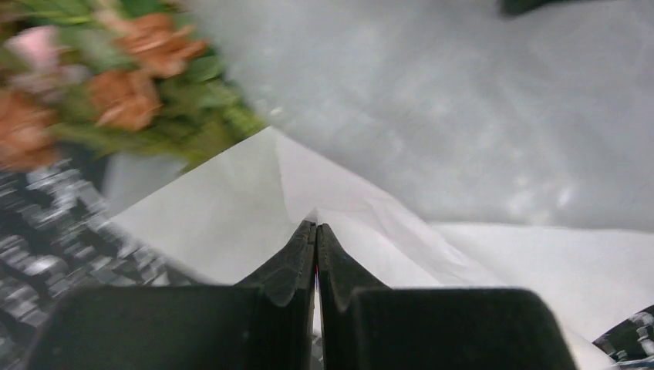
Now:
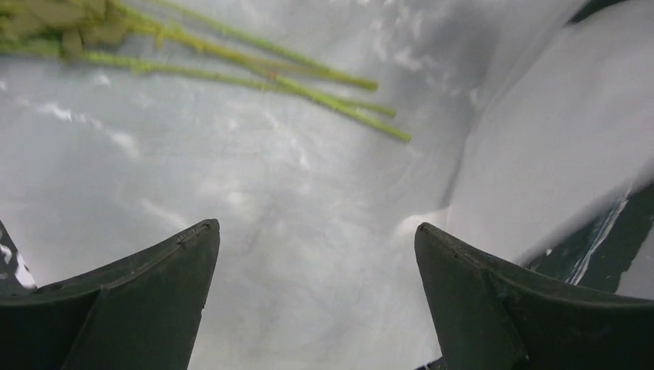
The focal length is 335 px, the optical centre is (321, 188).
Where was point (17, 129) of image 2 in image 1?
[174, 190]
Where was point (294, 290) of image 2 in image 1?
out of view
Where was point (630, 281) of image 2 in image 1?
out of view
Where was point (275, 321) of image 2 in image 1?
out of view
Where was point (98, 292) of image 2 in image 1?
on the gripper
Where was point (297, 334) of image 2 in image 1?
out of view
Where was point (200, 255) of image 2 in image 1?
on the gripper
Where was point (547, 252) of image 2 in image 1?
out of view
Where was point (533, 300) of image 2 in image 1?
on the gripper
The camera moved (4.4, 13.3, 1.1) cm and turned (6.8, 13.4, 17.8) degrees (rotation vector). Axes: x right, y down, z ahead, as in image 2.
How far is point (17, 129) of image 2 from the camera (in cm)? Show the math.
Match in image 1: (174, 190)
Lens distortion: small
Without the rotation = (174, 190) rotated by (-6.8, -13.4, -17.8) degrees = (81, 299)
Parallax in y = 299 - 129 = 170 px
Pixels from centre = 299 - 188 = 111 px
Depth = (focal length * move down - pixels from centre * move ahead) / parallax = (335 * 13.3 - 111 * 1.1) / 170 = (4455.5 - 122.1) / 170 = 4333.4 / 170 = 25.5 cm
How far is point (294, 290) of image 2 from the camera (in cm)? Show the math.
Match in image 1: out of view, so can't triangulate
Depth ~ 30.1 cm
